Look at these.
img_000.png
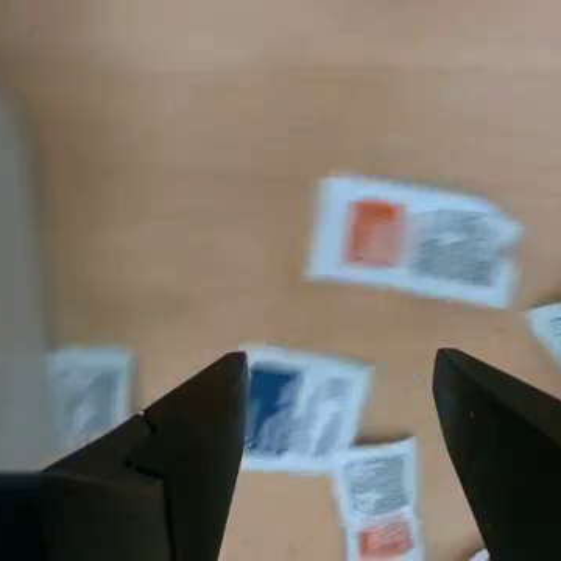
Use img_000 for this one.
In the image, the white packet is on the right.
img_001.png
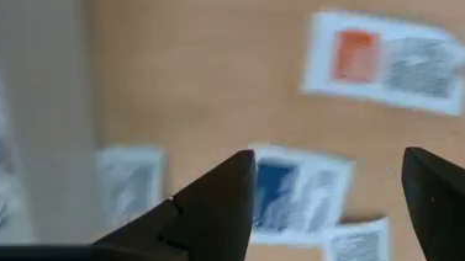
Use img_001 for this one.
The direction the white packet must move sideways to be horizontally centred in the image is left.
